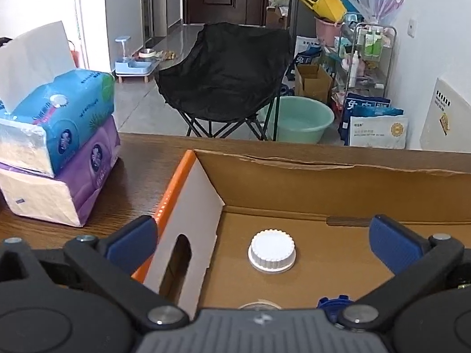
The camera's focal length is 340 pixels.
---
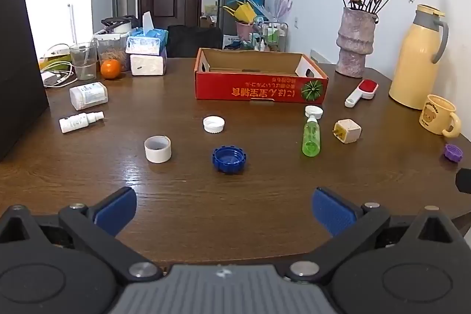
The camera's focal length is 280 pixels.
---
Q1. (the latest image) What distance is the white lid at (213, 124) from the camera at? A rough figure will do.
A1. 21 inches, roughly.

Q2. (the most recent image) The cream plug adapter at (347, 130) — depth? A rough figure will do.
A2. Its depth is about 20 inches.

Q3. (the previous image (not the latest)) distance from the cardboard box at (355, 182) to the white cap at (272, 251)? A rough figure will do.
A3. My estimate is 4 inches.

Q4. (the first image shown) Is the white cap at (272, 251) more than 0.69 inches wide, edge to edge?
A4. Yes.

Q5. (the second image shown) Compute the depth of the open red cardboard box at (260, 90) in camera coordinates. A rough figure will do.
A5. Roughly 26 inches.

